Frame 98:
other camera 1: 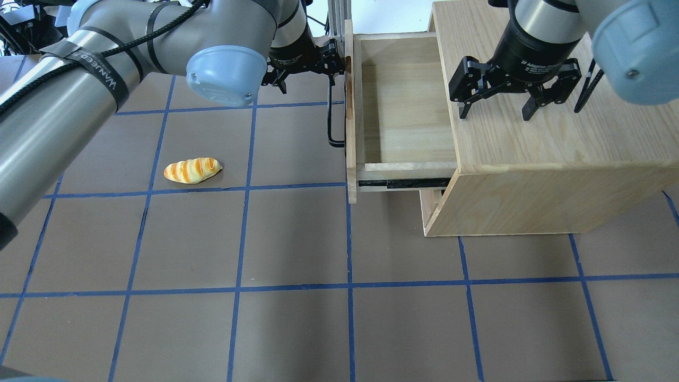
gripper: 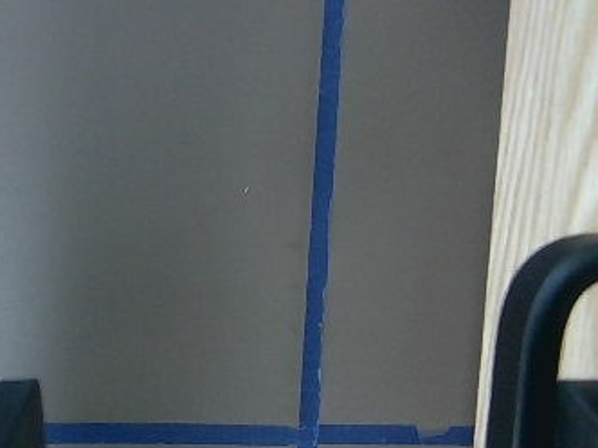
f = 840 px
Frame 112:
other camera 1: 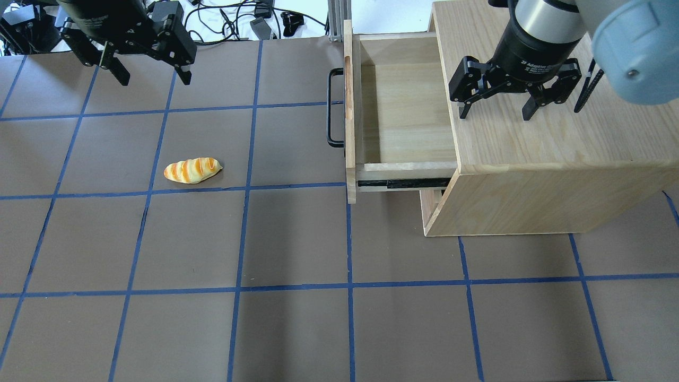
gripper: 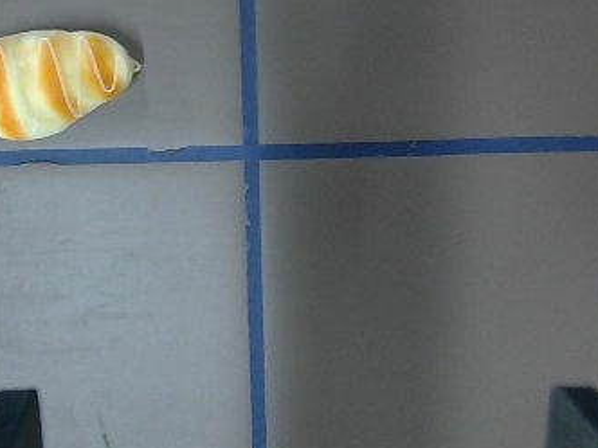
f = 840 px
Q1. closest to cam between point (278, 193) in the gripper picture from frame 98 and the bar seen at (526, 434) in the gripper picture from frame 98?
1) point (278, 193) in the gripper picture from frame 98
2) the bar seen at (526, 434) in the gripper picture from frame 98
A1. 2) the bar seen at (526, 434) in the gripper picture from frame 98

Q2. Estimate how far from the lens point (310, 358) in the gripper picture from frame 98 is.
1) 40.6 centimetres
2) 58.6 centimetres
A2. 1) 40.6 centimetres

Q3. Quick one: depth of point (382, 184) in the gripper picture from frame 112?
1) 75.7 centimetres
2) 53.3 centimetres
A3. 2) 53.3 centimetres

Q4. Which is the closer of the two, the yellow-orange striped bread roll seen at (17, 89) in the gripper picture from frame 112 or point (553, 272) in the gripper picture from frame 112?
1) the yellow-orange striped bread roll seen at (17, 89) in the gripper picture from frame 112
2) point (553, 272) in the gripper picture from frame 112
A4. 1) the yellow-orange striped bread roll seen at (17, 89) in the gripper picture from frame 112

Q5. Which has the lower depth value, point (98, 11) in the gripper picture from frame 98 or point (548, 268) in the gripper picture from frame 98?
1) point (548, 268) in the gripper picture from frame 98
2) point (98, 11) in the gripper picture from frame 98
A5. 1) point (548, 268) in the gripper picture from frame 98

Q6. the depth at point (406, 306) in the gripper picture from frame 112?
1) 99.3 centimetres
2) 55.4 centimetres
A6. 2) 55.4 centimetres

